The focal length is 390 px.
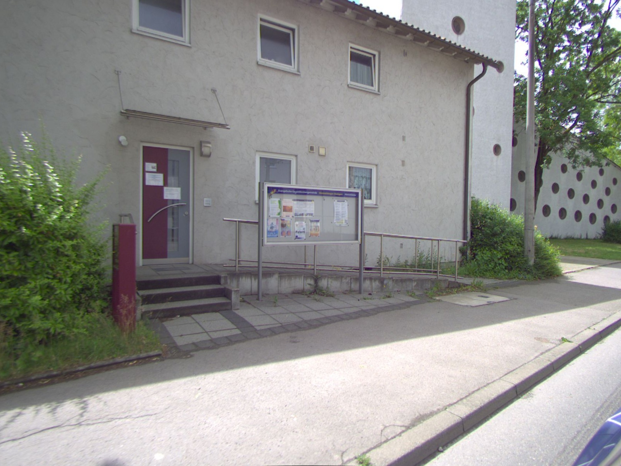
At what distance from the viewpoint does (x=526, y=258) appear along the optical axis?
10.7m

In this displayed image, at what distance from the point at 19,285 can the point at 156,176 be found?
376 centimetres

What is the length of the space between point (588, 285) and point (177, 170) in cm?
980

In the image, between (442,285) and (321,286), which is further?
(442,285)

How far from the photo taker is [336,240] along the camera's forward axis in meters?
6.98

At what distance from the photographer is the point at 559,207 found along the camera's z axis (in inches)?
1277

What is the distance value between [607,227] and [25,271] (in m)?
36.3

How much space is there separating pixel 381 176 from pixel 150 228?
5589mm

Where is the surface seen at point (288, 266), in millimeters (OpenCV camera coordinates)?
(-406, 590, 6970)

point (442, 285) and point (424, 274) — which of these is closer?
point (442, 285)

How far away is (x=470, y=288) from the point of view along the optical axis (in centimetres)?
840

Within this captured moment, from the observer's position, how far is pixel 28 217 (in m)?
3.55

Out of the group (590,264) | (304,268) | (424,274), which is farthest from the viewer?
(590,264)

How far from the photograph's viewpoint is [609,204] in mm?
34958

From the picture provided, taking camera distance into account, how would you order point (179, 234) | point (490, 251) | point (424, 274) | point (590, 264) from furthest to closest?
1. point (590, 264)
2. point (490, 251)
3. point (424, 274)
4. point (179, 234)

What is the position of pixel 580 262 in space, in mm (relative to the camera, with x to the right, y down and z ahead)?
(10369, 1098, 14838)

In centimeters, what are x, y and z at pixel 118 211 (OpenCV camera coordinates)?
(-329, -36, 662)

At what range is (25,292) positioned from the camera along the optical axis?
3531 millimetres

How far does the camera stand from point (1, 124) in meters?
5.73

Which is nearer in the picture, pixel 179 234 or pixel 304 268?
pixel 179 234

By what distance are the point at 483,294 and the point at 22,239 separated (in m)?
7.61

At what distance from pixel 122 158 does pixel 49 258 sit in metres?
3.26

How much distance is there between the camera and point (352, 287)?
7.42 m
